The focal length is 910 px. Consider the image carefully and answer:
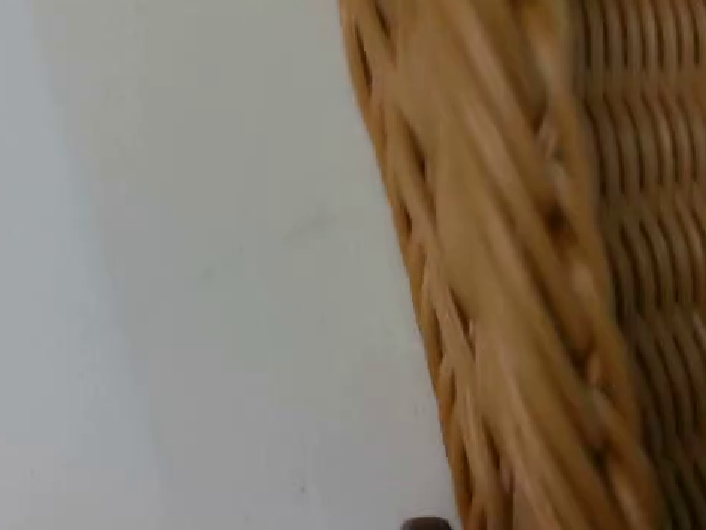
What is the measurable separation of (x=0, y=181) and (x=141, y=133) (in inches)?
0.95

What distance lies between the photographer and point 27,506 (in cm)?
13.7

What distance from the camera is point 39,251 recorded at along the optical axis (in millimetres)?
147

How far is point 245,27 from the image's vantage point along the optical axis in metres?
0.170

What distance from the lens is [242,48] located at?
0.169 metres

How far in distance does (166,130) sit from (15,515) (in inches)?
2.65

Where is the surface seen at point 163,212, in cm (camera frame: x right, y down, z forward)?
(-3.2, -0.9, 15.6)

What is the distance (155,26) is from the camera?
162mm

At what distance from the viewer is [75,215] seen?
0.492 ft

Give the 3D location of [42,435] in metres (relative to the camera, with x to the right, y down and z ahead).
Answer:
(-0.047, 0.026, 0.140)

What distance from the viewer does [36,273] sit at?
14.6 cm

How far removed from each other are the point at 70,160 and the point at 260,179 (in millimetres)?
32

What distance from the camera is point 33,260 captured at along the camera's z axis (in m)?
0.146

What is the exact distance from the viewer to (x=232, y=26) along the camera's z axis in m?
0.169

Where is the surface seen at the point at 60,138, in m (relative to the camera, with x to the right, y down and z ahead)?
(-0.047, -0.020, 0.152)
